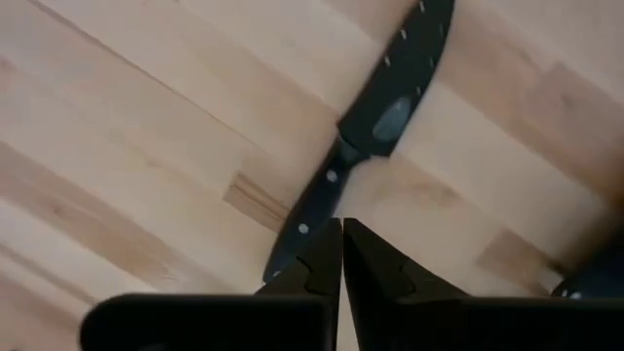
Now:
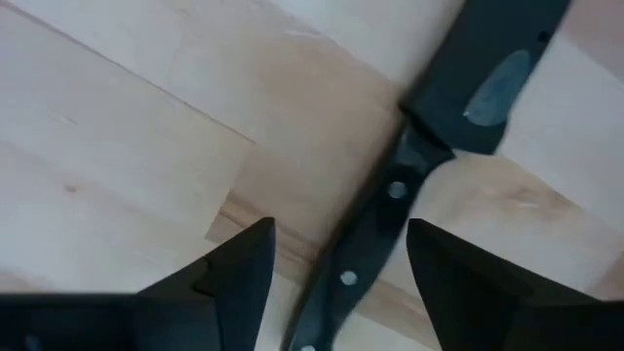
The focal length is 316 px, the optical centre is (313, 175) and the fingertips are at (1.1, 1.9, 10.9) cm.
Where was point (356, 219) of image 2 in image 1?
[308, 192]
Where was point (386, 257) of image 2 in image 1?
[325, 216]
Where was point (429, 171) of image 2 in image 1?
[351, 165]
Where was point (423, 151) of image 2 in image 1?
[349, 153]
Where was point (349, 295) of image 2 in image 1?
[303, 240]
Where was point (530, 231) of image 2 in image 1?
[432, 213]
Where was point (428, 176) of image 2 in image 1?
[352, 169]
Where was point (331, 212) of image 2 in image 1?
[298, 188]
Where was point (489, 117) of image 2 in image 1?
[387, 135]
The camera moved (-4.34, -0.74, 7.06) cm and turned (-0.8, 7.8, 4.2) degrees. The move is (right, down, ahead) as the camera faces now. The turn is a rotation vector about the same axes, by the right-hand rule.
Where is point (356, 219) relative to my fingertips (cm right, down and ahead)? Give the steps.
Match in image 1: (308, 192)
Lens distortion: small
With the camera's turn undone = (308, 192) rotated by (0.8, -7.8, -4.2) degrees = (266, 190)
Disparity in x = 266 - 356 = -90 px
Pixels from centre = 266 - 313 = -47 px
Depth = (focal length · move right - pixels from centre · move ahead) / disparity = (316 · (-4.34) - (-47) · 7.06) / (-90) = (-1371.44 - (-331.82)) / (-90) = -1039.62 / (-90) = 11.6 cm
Right of the camera = (x - centre x) · depth / focal length = (356 - 313) · 11.6 / 316 = 1.6 cm
Down from the camera = (y - centre y) · depth / focal length = (219 - 175) · 11.6 / 316 = 1.6 cm
From the fingertips = (right, down, depth) - fingertips = (1.6, 1.6, 11.6) - (1.1, 1.9, 10.9) = (0.5, -0.3, 0.7) cm
Between the fingers? maybe
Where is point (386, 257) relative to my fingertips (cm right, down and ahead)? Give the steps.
Match in image 1: (325, 216)
Lens distortion: small
With the camera's turn undone = (325, 216) rotated by (0.8, -7.8, -4.2) degrees = (285, 212)
Disparity in x = 285 - 386 = -101 px
Pixels from centre = 285 - 313 = -28 px
Depth = (focal length · move right - pixels from centre · move ahead) / disparity = (316 · (-4.34) - (-28) · 7.06) / (-101) = (-1371.44 - (-197.68)) / (-101) = -1173.76 / (-101) = 11.6 cm
Right of the camera = (x - centre x) · depth / focal length = (386 - 313) · 11.6 / 316 = 2.7 cm
Down from the camera = (y - centre y) · depth / focal length = (257 - 175) · 11.6 / 316 = 3.0 cm
From the fingertips = (right, down, depth) - fingertips = (2.7, 3.0, 11.6) - (1.1, 1.9, 10.9) = (1.6, 1.1, 0.7) cm
Between the fingers? maybe
